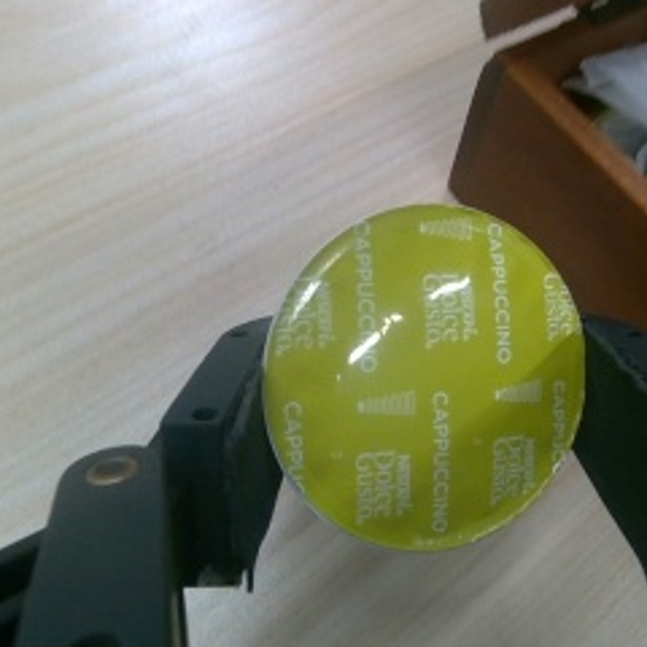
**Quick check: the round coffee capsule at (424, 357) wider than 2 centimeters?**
yes

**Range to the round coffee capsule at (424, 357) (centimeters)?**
8.1 centimeters

